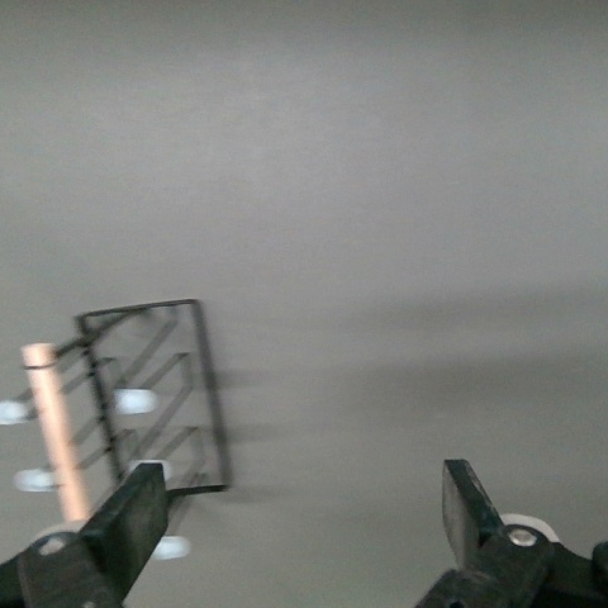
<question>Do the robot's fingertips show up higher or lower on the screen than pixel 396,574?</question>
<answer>Higher.</answer>
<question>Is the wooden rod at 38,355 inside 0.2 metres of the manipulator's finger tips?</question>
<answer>Nope.</answer>
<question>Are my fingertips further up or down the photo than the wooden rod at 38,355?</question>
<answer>Down.</answer>
